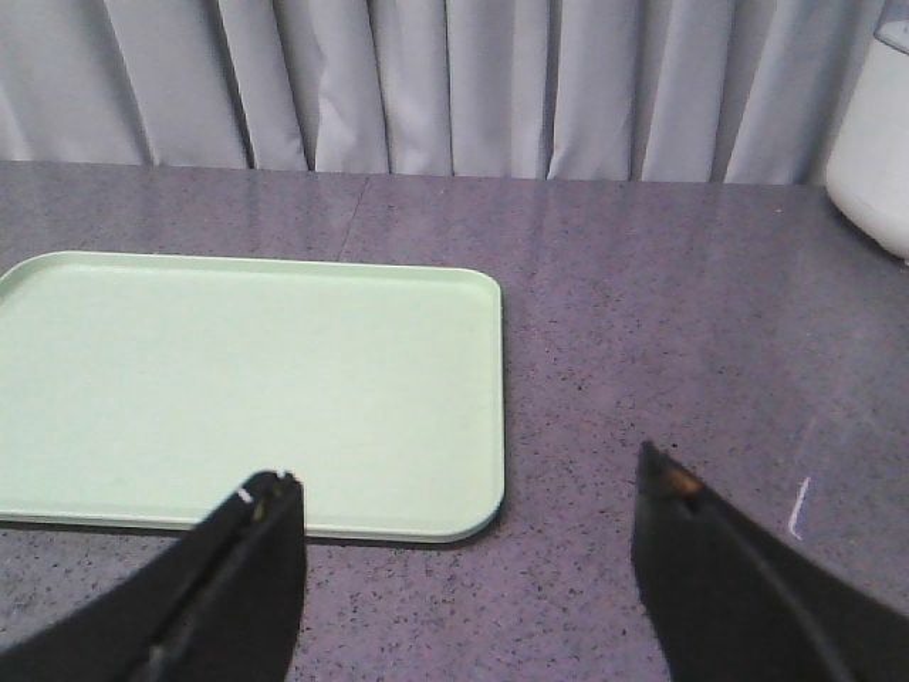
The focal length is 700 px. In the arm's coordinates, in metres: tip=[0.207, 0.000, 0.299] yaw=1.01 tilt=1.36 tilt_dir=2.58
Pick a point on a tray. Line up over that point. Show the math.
Tray: at (162, 377)
Spot straight below the gripper: below the image
Offset right in the image ≈ -0.189 m
Offset up in the image ≈ 0.275 m
Image right, in the arm's axes = (cos(yaw), sin(yaw)) = (cos(1.01), sin(1.01)) = (0.532, 0.847)
Image up, in the arm's axes = (-sin(yaw), cos(yaw)) = (-0.847, 0.532)
Move = offset right × image right + offset up × image up = -0.189 × (0.532, 0.847) + 0.275 × (-0.847, 0.532) = (-0.333, -0.014) m
New position = tip + move = (0.207, 0.000) + (-0.333, -0.014) = (-0.126, -0.014) m
Length of the move = √((-0.333)² + (-0.014)²) = 0.333 m
Lined up before the move (within 0.02 m)? 0.333 ≥ 0.02, so no
